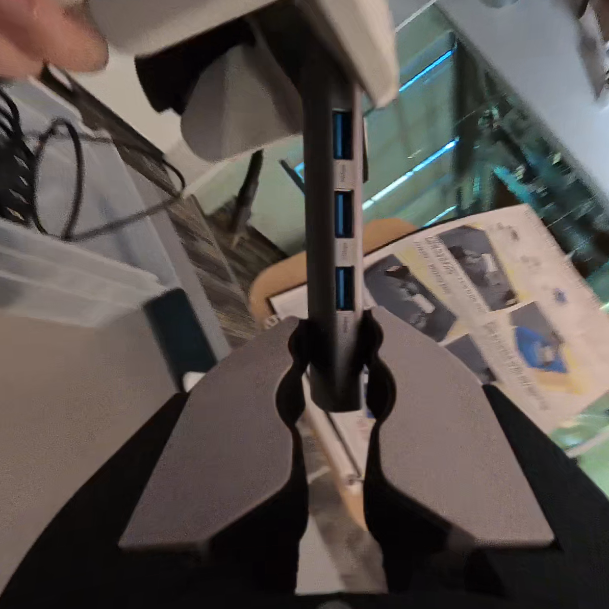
Q: Which of the point at (92, 92) and the point at (110, 312) is the camera farther from?
A: point at (92, 92)
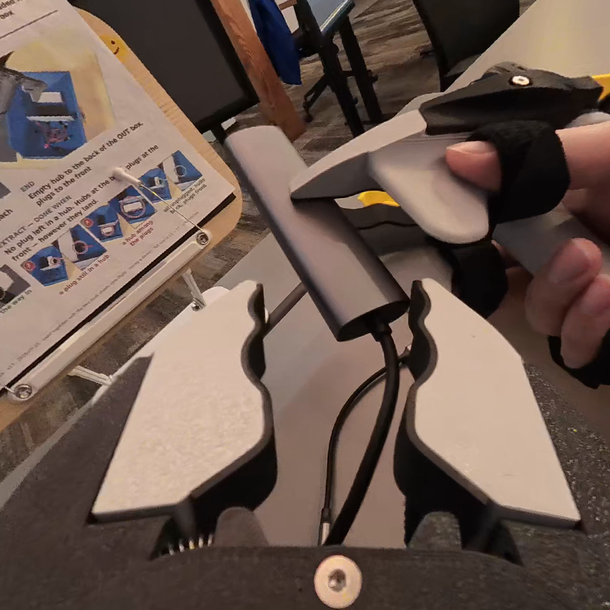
Q: Which of the point at (1, 200) and the point at (125, 574) is the camera farther from?
A: point at (1, 200)
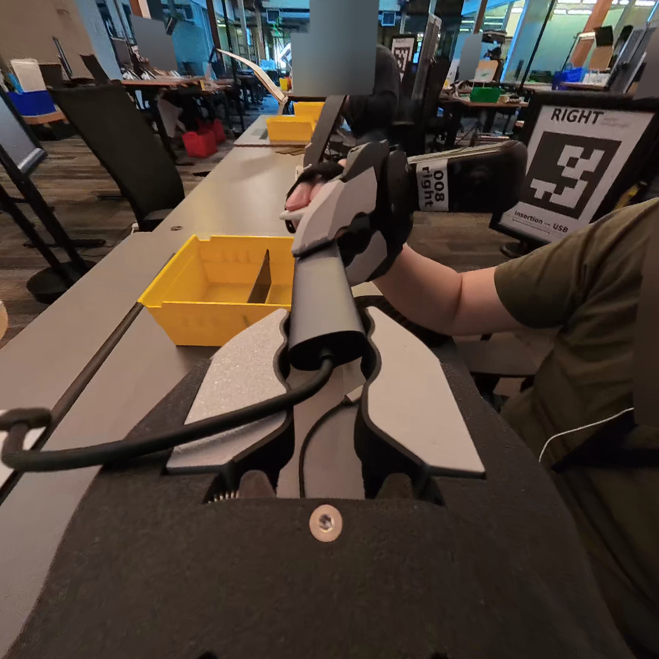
Q: Which of the point at (205, 131) and the point at (528, 255) is the camera farther from?
A: point at (205, 131)
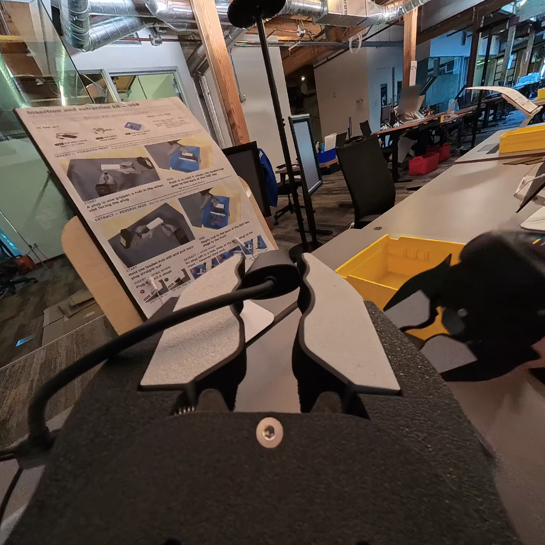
Q: Which of the point at (339, 385) and the point at (530, 194) is the camera farther from?
A: point at (530, 194)
